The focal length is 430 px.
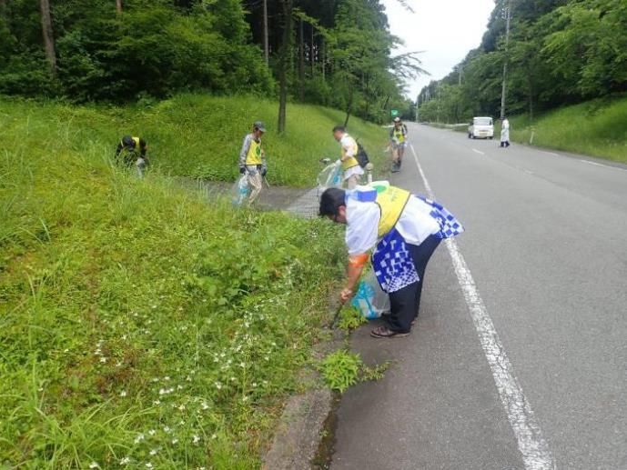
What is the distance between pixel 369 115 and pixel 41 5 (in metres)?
28.8

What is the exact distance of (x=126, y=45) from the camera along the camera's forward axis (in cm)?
1415

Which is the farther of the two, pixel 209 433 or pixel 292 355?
pixel 292 355

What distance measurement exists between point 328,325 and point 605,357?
2.23 m

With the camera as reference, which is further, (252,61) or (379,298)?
(252,61)

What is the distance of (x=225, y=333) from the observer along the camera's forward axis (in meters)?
3.59

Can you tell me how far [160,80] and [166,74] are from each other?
0.50m

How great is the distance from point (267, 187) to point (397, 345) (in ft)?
25.4

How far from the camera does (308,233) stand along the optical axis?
5973 mm

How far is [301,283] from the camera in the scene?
15.2 feet

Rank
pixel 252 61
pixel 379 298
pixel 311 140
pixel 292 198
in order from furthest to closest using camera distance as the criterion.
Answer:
pixel 252 61 > pixel 311 140 > pixel 292 198 > pixel 379 298

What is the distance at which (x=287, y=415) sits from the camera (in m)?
2.87

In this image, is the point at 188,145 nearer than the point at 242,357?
No

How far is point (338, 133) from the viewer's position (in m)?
7.98

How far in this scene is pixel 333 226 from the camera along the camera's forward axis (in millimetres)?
6360

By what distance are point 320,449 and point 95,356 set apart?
1.74 meters

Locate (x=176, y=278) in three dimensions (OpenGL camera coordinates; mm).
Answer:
(-1325, -424, -4178)

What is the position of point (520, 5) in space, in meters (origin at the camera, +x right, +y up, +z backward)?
(19.64, 21.89, -40.96)

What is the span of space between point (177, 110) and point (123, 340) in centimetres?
1264

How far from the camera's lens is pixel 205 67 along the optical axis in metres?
16.7

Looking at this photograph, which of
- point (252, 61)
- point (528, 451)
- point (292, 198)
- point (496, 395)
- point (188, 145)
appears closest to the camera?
point (528, 451)

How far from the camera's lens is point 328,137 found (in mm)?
18141

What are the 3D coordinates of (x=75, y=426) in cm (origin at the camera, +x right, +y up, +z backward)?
(-132, -107, -239)
